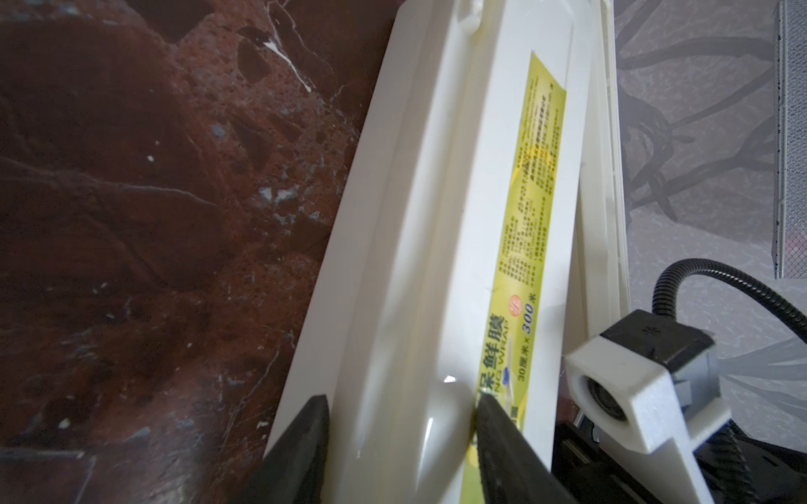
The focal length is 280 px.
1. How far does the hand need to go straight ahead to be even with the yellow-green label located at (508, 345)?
0.015 m
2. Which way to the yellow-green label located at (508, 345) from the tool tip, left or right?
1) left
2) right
2
